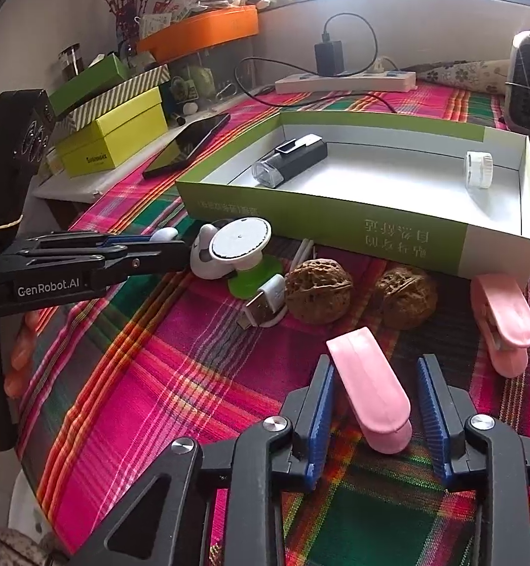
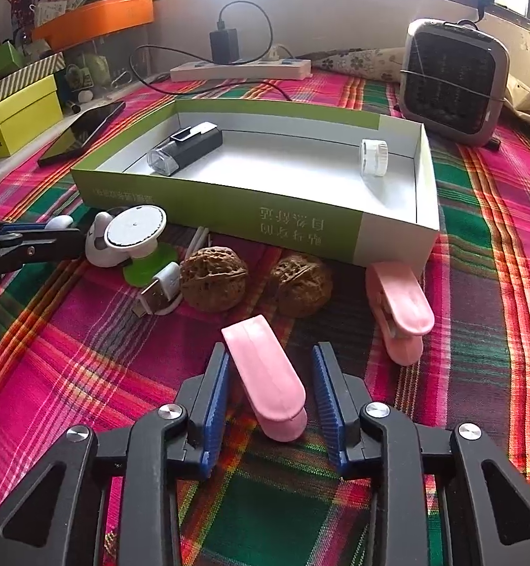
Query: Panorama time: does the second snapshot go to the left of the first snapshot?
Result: no
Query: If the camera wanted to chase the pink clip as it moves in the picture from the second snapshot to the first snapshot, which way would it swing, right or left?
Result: right
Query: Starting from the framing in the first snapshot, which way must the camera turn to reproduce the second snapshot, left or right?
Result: right
